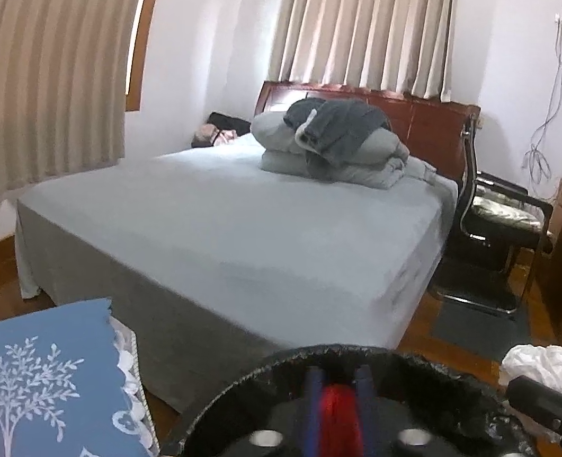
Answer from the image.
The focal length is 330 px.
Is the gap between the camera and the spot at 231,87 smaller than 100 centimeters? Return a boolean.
False
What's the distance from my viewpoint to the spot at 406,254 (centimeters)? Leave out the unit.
81.1
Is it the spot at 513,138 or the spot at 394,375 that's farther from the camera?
spot at 513,138
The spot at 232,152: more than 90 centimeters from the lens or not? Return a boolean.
True
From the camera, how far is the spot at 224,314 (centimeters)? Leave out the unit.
53.1
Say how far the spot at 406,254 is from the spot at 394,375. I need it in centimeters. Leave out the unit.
55.3
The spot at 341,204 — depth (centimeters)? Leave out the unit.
111.2
